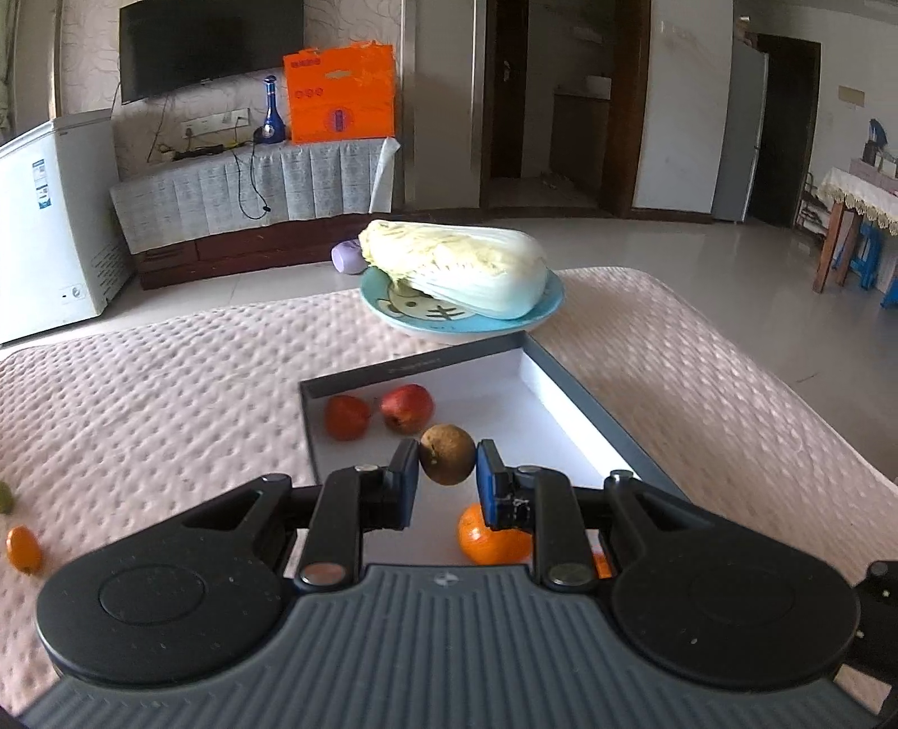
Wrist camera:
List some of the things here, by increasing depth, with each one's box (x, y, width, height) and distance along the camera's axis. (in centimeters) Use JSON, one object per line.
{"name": "orange fruit", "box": [457, 503, 75, 62], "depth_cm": 18.8}
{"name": "red fruit", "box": [324, 395, 47, 46], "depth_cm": 26.7}
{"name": "red fruit", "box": [380, 384, 54, 51], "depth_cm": 26.8}
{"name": "blue plate", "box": [360, 267, 204, 75], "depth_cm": 41.0}
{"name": "orange gift bag", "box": [284, 41, 111, 102], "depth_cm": 129.7}
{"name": "blue bottle", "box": [259, 75, 27, 69], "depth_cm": 150.8}

